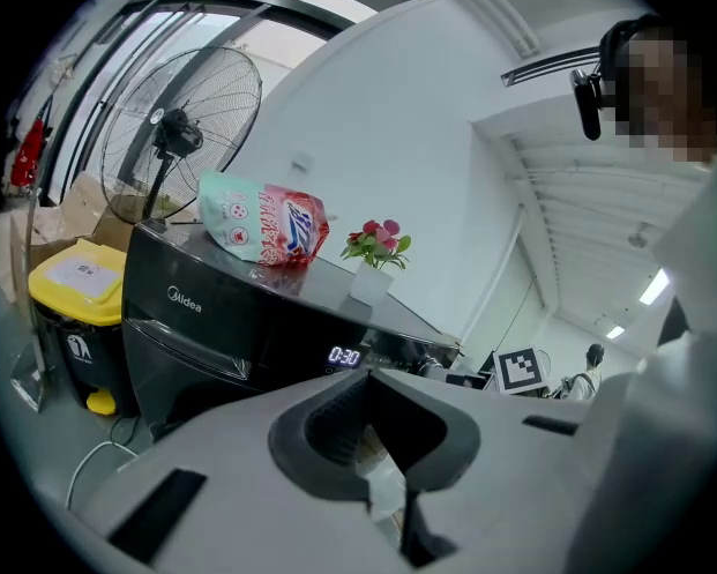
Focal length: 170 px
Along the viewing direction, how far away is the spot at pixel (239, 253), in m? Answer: Close to 0.196 m.
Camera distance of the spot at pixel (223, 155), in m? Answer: It's 0.451 m away.
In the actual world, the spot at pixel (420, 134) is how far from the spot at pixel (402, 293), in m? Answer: Close to 1.113 m.
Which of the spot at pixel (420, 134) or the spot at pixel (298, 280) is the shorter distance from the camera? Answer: It looks like the spot at pixel (298, 280) is nearer.
